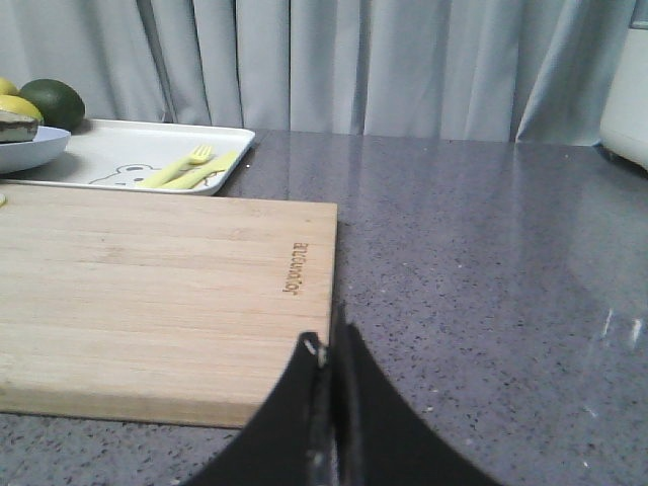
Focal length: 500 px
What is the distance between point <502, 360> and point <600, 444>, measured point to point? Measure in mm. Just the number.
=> 60
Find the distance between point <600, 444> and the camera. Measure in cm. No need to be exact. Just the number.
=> 21
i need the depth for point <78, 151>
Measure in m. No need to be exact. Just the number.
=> 0.56
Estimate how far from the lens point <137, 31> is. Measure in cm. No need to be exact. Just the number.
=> 69
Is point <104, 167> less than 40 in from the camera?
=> Yes.
